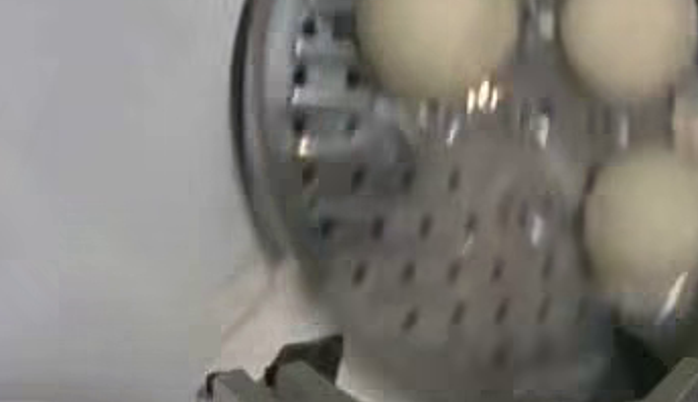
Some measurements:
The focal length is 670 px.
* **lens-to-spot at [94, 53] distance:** 44.2 cm
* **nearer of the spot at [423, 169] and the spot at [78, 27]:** the spot at [423, 169]
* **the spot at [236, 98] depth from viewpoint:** 29.5 cm
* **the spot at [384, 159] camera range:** 32.4 cm
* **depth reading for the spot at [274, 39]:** 30.0 cm
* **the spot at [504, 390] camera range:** 33.9 cm
